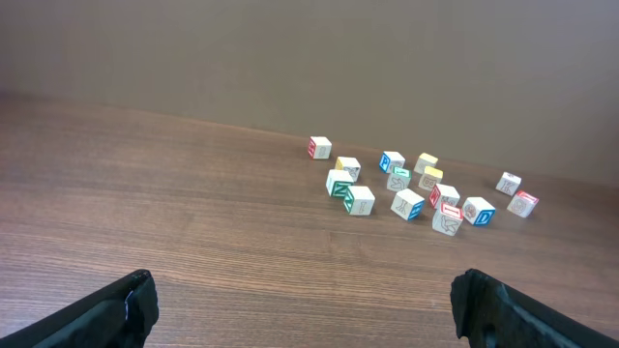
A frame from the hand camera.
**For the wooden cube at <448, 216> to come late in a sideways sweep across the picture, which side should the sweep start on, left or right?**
Left.

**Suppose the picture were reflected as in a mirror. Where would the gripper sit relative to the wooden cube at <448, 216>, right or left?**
Right.

